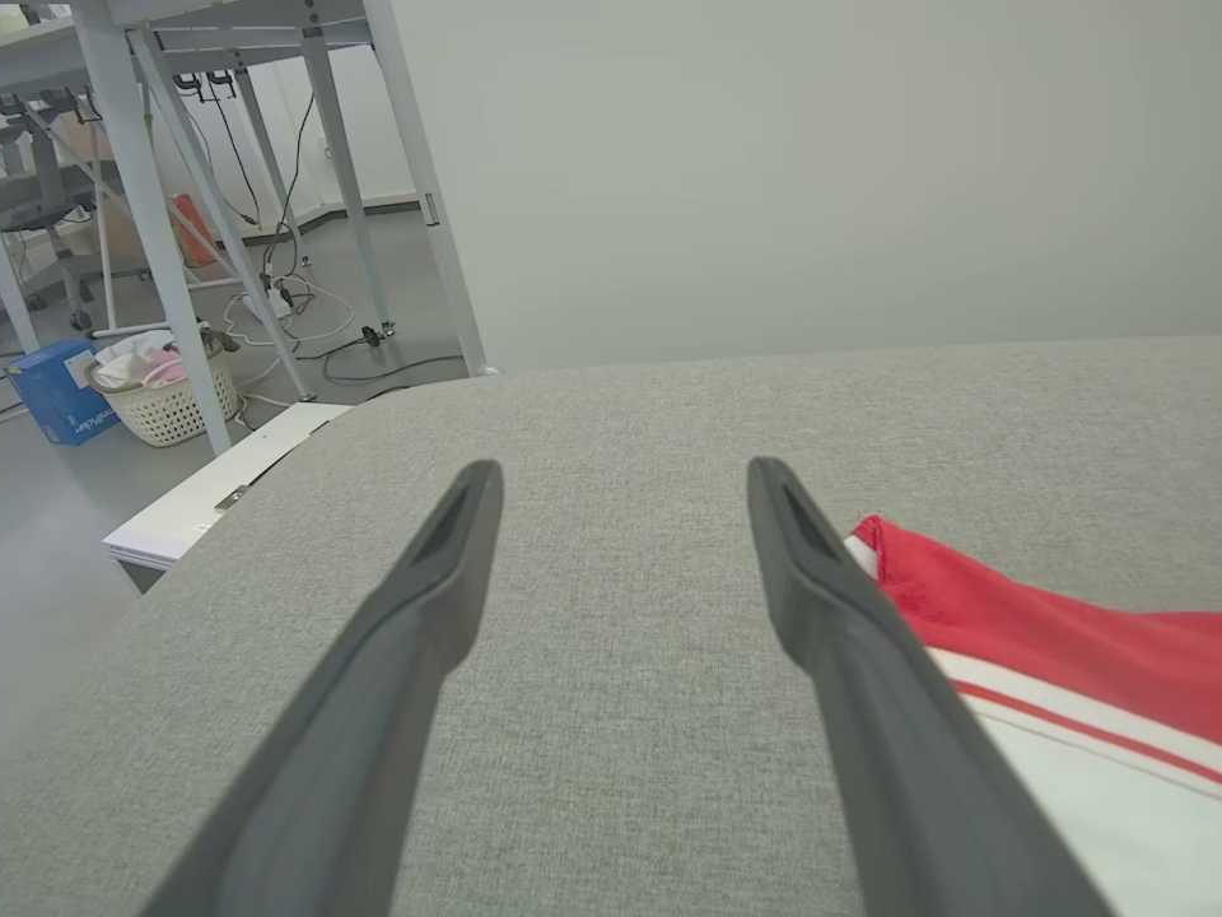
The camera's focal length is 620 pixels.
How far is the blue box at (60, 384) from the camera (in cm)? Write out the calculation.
Physical size ≈ 22.5 cm
Edge pixels: (43, 347), (86, 440)
Size in the image = √((86 − 43)² + (440 − 347)²) = 102 px
Distance from the camera = focal length × physical size ÷ size in the image = 620 × 22.5 ÷ 102 = 136.8 cm
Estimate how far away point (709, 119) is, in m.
0.58
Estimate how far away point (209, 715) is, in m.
0.26
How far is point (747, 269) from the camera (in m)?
0.65
